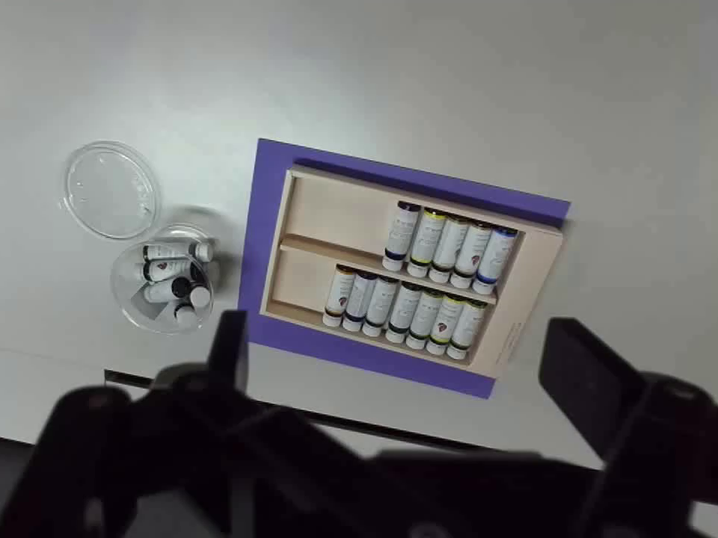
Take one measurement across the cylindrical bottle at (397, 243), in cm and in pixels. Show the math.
True span ~ 7.5 cm
Edge pixels: (390, 269), (409, 203)
Apparent span = sqrt((409 - 390)**2 + (269 - 203)**2) = 69 px
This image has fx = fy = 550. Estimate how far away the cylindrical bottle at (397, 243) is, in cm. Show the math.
Depth = focal length * true span / apparent span = 550 * 7.5 / 69 = 59.8 cm
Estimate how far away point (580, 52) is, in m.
0.496
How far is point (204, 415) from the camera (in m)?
0.105
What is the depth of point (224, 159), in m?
0.600
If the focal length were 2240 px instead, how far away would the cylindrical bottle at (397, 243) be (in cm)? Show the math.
Depth = focal length * true span / apparent span = 2240 * 7.5 / 69 = 243.5 cm
